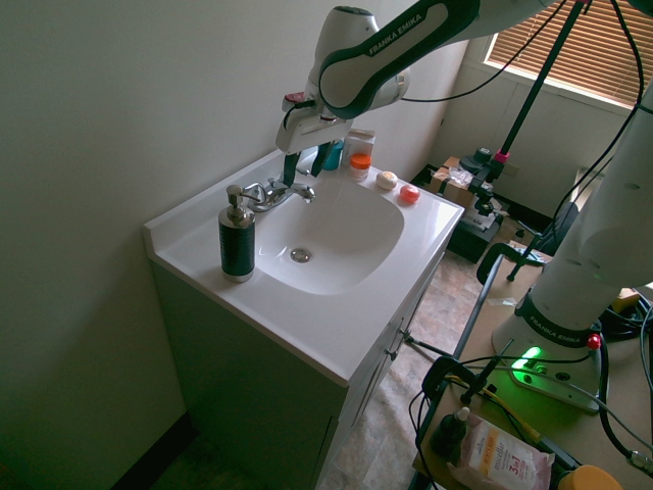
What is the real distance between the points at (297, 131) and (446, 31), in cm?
31.5
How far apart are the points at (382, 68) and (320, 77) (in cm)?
10.1
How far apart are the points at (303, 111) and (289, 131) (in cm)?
4.6
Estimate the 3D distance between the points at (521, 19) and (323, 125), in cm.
38.2
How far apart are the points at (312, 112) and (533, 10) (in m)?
0.38
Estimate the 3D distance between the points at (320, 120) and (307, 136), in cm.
3.9
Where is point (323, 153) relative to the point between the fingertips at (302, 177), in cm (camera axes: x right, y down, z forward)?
4.8, -5.0, -1.2
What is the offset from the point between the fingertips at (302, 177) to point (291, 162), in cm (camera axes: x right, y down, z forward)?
-1.8, -1.7, -7.5
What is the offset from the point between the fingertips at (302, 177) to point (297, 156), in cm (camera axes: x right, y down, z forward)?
-0.5, -2.6, -8.7
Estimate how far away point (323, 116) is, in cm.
77.2
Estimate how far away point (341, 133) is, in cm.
86.7
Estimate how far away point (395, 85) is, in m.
0.66
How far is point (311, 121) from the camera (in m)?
0.76
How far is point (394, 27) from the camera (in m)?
0.54
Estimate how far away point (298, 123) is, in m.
0.73
